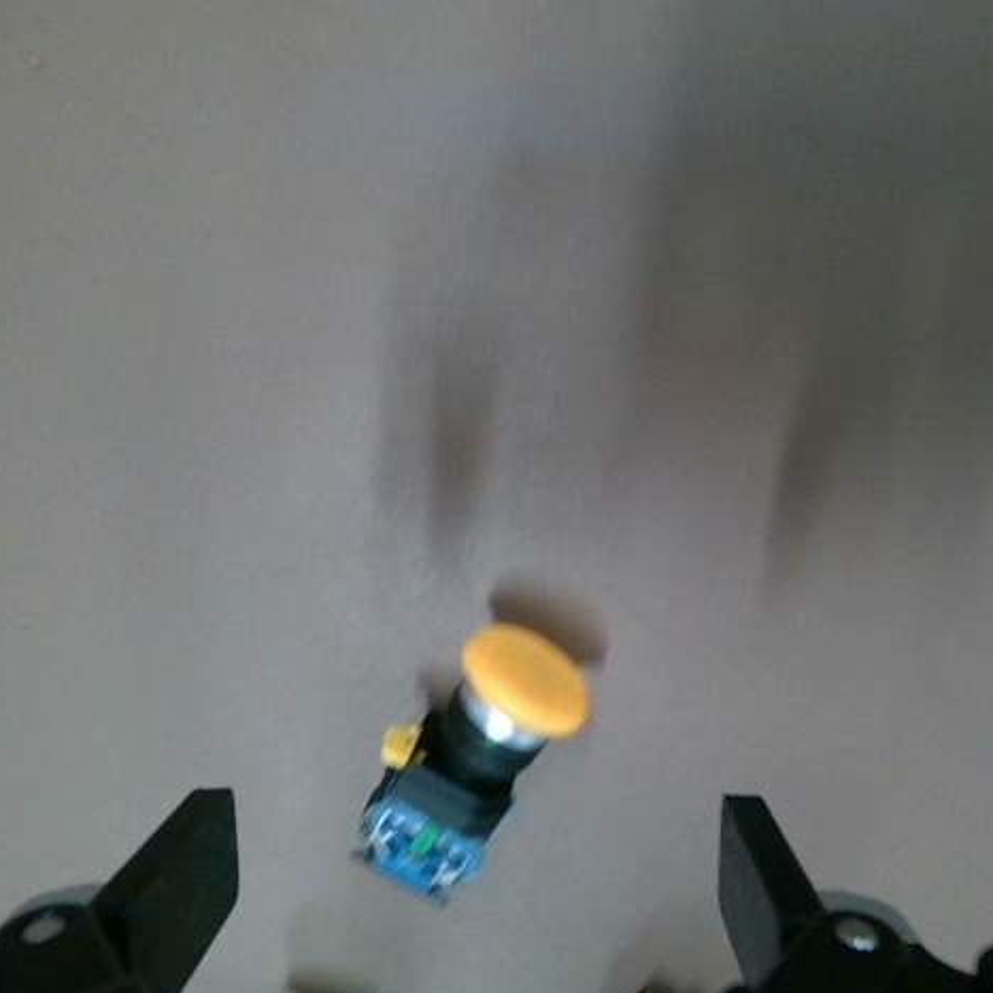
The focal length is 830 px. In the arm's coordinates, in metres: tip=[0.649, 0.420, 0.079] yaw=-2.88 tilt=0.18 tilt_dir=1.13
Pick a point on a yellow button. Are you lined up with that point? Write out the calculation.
Yellow button: at (522, 675)
Where the gripper would land: (517, 699)
Error right in the image ≈ 0.000 m
Error up in the image ≈ 0.004 m
Image right, in the arm's axes = (cos(yaw), sin(yaw)) = (cos(-2.88), sin(-2.88)) = (-0.966, -0.259)
Image up, in the arm's axes = (-sin(yaw), cos(yaw)) = (0.259, -0.966)
Move = error right × image right + error up × image up = 0.000 × (-0.966, -0.259) + 0.004 × (0.259, -0.966) = (0.001, -0.004) m
New position = tip + move = (0.649, 0.420) + (0.001, -0.004) = (0.650, 0.416) m
Length of the move = √(0.001² + (-0.004)²) = 0.004 m
Lined up (within 0.02 m)? 0.004 < 0.02, so yes
